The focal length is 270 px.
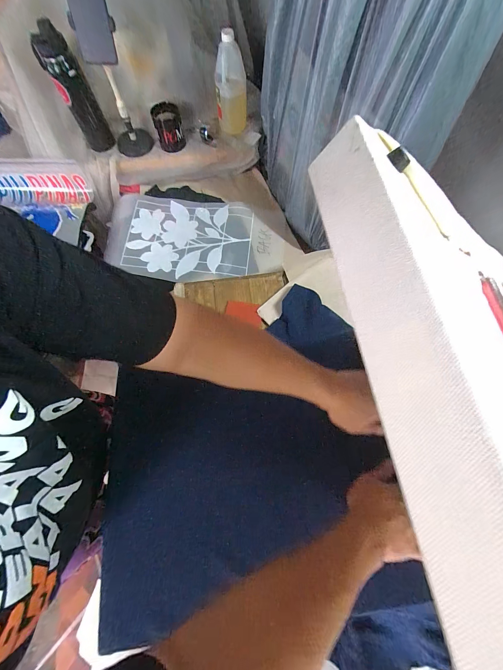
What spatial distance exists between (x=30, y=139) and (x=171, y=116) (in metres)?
0.443

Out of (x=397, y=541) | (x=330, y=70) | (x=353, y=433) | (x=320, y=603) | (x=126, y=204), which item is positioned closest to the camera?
(x=320, y=603)

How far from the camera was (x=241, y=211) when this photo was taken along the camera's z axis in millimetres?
895

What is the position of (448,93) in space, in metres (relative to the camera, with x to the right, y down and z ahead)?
(0.349, -0.428, 0.487)

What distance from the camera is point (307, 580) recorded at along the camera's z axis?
0.869ft

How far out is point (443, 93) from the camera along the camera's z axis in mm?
474

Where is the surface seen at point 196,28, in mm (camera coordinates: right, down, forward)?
(-180, -997, 894)

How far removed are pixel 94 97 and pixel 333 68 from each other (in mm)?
697

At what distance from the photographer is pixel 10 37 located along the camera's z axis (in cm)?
72.0

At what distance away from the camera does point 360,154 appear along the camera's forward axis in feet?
0.511

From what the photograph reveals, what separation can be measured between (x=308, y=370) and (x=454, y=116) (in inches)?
23.92

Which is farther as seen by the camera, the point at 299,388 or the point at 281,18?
the point at 281,18

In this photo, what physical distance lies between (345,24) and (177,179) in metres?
0.709

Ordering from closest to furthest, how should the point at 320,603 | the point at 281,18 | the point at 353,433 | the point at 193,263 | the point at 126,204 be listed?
the point at 320,603 < the point at 353,433 < the point at 281,18 < the point at 193,263 < the point at 126,204

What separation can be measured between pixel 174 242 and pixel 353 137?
0.798 meters

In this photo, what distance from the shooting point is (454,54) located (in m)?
0.427

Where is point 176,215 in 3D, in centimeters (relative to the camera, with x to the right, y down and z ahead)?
(-25.4, -40.6, 93.1)

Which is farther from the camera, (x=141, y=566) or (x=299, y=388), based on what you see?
(x=141, y=566)

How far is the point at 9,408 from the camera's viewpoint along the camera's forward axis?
214mm

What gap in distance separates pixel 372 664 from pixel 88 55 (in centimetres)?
136.5

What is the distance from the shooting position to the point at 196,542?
0.531 meters

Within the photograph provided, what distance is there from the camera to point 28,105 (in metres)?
0.793
